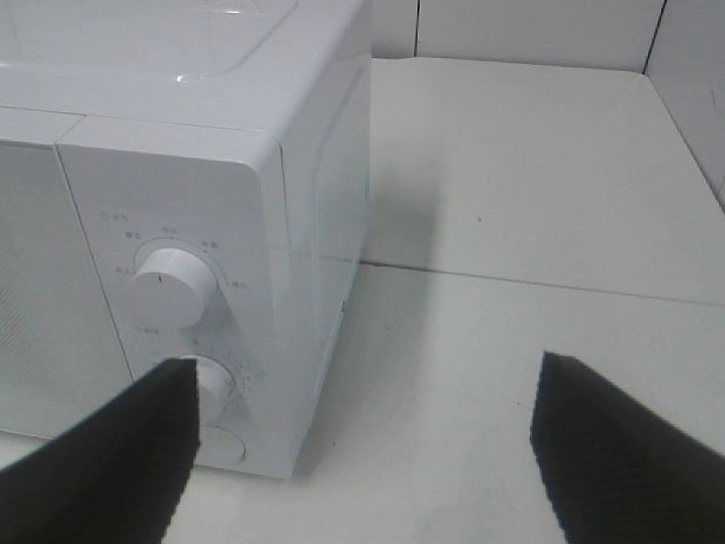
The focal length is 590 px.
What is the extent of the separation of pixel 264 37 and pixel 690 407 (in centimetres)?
42.6

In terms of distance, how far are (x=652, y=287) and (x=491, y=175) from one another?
24.6 cm

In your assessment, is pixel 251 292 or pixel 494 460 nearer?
pixel 251 292

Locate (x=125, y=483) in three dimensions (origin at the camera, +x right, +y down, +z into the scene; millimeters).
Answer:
(-34, 31, 88)

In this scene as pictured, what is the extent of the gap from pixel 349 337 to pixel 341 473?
132mm

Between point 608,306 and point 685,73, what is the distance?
0.45 m

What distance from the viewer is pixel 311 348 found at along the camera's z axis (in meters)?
0.41

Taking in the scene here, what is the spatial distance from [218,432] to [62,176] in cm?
18.4

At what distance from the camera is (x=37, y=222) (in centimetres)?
29.5

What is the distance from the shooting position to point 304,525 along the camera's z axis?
39.7 cm

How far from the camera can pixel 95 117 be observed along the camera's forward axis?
0.28m

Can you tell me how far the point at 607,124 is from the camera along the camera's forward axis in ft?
2.84

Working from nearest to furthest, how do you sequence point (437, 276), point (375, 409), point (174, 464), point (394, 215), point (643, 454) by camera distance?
point (643, 454) < point (174, 464) < point (375, 409) < point (437, 276) < point (394, 215)

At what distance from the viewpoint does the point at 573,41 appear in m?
0.97

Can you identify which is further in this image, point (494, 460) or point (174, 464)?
point (494, 460)

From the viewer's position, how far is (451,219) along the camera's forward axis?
0.67 m

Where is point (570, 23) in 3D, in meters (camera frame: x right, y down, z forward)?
(0.342, -0.409, 0.957)

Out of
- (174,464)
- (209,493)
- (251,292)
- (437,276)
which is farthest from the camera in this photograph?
(437,276)

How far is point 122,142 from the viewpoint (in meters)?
0.27

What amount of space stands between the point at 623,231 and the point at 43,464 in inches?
26.38

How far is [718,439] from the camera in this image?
45.3cm

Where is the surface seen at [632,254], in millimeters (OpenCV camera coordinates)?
(284, -18, 624)

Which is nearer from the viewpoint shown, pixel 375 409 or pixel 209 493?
pixel 209 493
